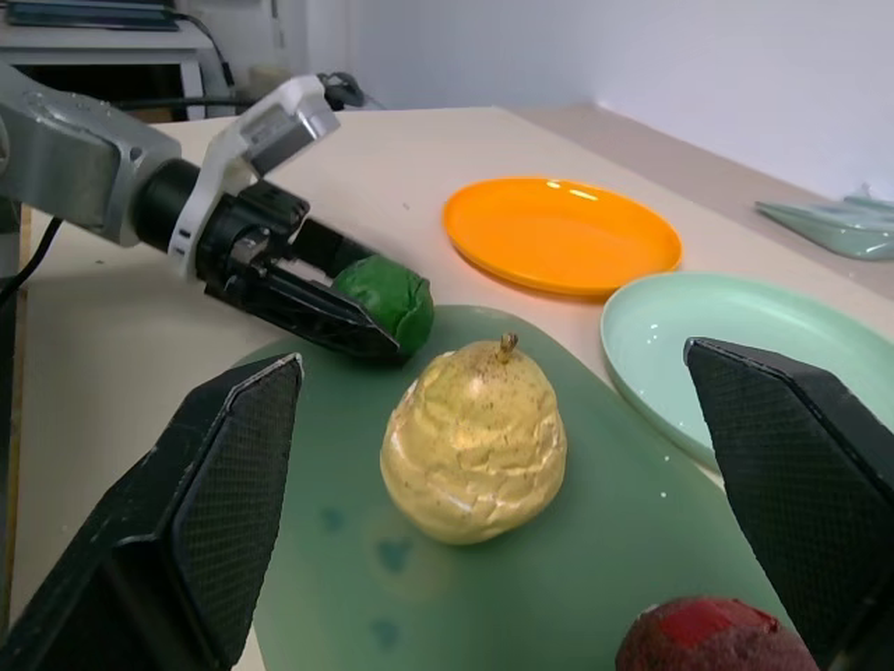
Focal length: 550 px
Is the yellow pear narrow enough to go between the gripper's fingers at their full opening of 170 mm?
yes
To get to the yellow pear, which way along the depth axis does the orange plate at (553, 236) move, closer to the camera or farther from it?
closer
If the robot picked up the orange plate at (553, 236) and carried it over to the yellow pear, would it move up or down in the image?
down
